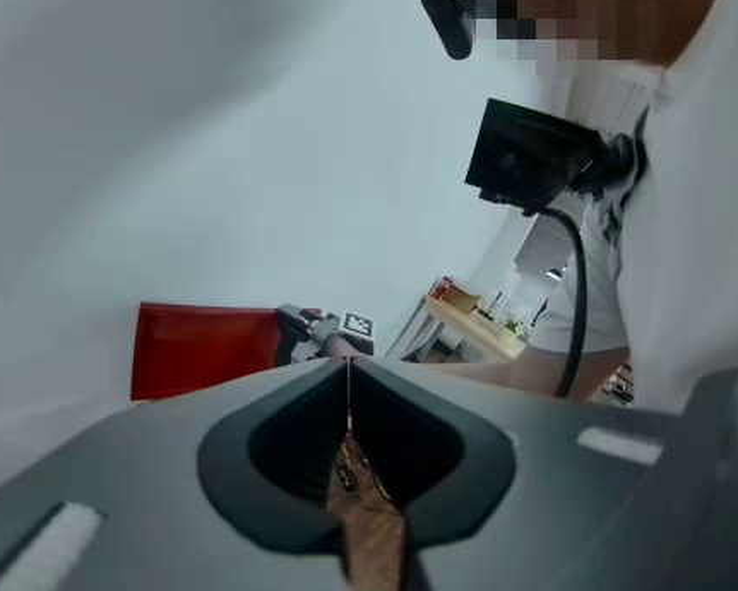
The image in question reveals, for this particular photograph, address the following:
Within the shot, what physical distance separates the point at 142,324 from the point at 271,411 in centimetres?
40.9

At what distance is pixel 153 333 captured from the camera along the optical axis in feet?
1.147

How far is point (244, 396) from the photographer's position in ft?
0.258

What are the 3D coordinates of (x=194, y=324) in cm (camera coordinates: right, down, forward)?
(-29.6, 6.1, 39.8)

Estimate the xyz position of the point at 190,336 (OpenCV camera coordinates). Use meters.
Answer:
(-0.307, 0.084, 0.405)

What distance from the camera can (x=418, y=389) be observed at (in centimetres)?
8.7

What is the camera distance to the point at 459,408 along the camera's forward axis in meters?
0.074

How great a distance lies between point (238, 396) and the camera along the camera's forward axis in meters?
0.078

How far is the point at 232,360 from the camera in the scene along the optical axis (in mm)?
508

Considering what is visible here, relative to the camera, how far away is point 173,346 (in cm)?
39.1

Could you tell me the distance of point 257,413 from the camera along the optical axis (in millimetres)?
71

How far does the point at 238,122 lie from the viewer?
10.21 inches

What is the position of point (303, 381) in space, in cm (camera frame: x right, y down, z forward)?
(-2.3, 3.2, 9.3)
